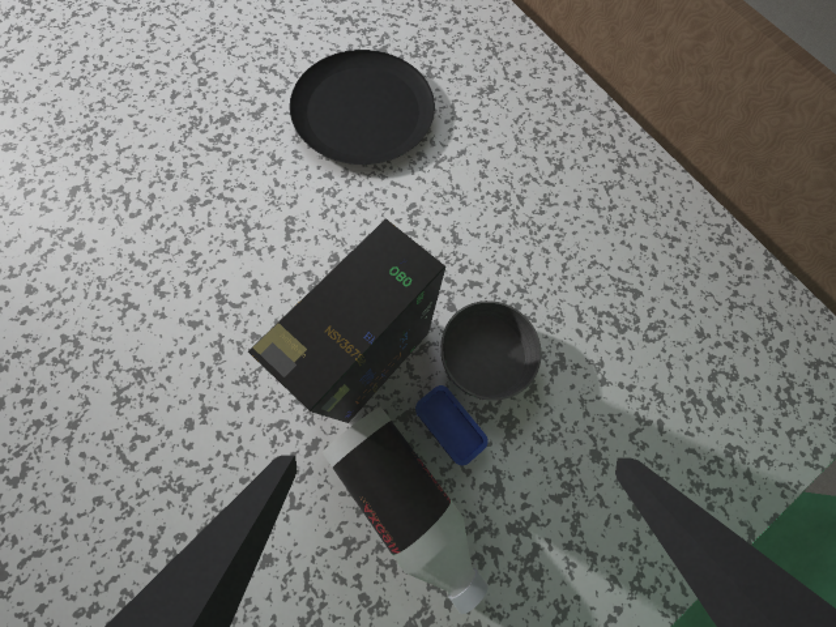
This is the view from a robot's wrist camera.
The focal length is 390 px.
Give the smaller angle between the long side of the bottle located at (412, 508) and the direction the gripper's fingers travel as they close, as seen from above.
51 deg.
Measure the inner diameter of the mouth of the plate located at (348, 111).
17.4cm.
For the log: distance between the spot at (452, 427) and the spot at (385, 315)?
18.4cm.
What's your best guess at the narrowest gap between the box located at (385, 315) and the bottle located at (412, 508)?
1.0cm.
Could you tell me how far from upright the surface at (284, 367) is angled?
90 deg.
